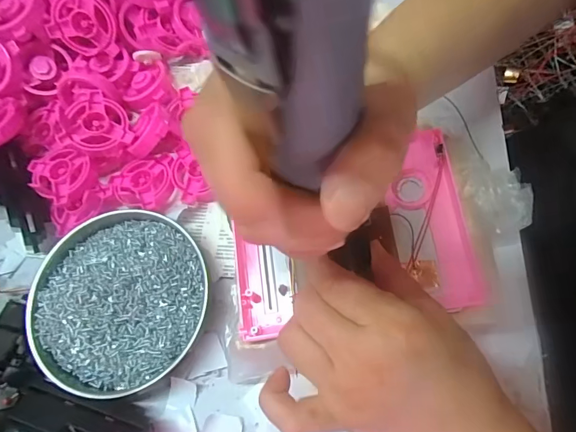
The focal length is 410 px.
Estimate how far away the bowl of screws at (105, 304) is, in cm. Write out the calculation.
Opposite edges: (115, 210), (115, 399)
Actual span ≈ 14.5 cm
Span in pixels = 399 - 210 = 189 px
Depth = focal length * actual span / span in pixels = 410 * 14.5 / 189 = 31.5 cm
